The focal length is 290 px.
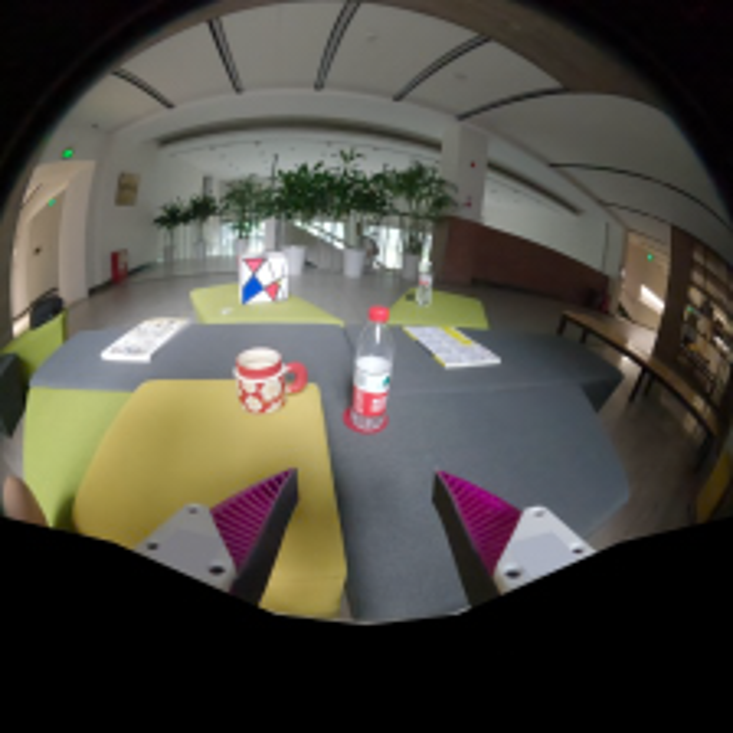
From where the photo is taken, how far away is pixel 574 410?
2.185 feet

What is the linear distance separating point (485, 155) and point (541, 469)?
17.305ft

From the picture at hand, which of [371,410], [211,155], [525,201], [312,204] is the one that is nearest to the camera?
[371,410]

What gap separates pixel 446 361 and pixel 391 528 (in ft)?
1.913

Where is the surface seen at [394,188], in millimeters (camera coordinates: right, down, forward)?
(412, -2682, 3721)

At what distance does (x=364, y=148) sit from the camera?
5.589 metres

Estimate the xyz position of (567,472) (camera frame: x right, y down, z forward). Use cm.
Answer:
(41.0, 21.9, 44.4)

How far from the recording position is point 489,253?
508.0 cm

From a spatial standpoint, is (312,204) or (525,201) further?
(525,201)

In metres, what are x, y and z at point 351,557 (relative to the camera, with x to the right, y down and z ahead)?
(-0.019, 0.243, 0.301)

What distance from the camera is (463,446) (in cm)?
51.7

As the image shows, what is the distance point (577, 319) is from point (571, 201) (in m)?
7.093

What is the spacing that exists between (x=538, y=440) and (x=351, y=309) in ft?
7.929

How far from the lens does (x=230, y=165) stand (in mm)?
6462

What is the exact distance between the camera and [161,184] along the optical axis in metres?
4.324

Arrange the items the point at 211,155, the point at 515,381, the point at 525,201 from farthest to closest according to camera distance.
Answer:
the point at 525,201
the point at 211,155
the point at 515,381

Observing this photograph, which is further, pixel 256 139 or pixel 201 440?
pixel 256 139

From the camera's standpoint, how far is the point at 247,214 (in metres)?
5.259

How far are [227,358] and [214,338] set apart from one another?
0.548 feet

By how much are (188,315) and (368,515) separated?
2597 millimetres

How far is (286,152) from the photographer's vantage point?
19.427 ft

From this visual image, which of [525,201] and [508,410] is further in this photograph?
[525,201]

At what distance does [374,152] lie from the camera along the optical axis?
228.65 inches
